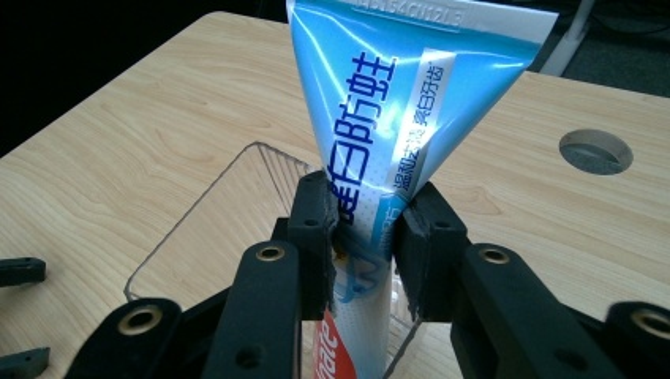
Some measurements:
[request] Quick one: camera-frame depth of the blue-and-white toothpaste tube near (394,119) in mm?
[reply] 83
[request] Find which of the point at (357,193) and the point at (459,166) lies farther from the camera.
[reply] point at (459,166)
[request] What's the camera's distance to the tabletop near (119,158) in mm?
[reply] 360
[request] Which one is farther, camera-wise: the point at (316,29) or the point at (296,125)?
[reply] point at (296,125)
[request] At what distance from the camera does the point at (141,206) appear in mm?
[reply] 315
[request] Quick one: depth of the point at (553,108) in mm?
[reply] 305
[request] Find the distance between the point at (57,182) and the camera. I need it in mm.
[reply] 354
